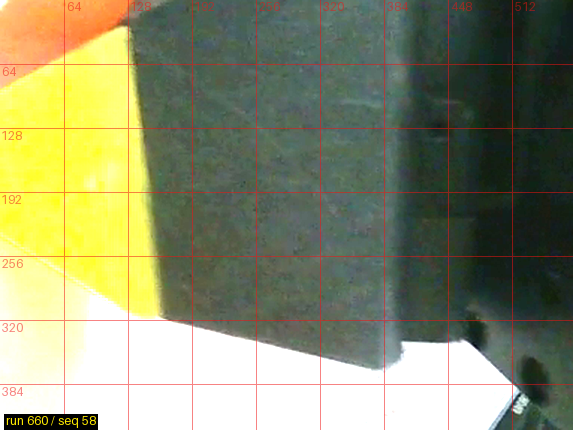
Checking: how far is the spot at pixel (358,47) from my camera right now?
I'd estimate 6.7 centimeters.
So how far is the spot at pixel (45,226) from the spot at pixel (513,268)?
That's roughly 6.5 centimeters.
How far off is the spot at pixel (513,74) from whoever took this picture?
About 8.0 centimeters.
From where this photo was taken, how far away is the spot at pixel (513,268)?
That's 8.3 centimeters.
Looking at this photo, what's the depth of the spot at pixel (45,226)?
Close to 7.7 centimeters.
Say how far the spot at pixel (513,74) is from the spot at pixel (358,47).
Roughly 2.6 centimeters.
